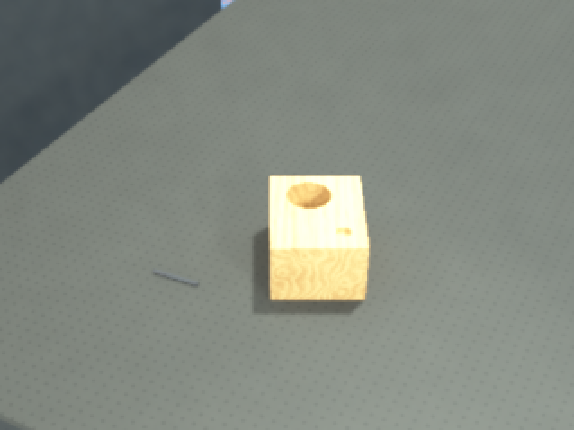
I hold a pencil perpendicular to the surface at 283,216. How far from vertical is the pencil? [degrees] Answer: 0
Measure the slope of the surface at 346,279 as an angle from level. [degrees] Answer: 90
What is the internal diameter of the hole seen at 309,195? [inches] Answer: 1.3
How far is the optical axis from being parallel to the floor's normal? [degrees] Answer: 53
